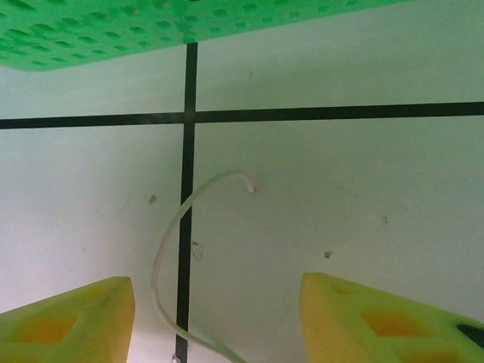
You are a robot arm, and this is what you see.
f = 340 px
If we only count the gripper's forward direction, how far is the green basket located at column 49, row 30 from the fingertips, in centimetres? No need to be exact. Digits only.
3
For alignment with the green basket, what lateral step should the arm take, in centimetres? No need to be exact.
left: 4
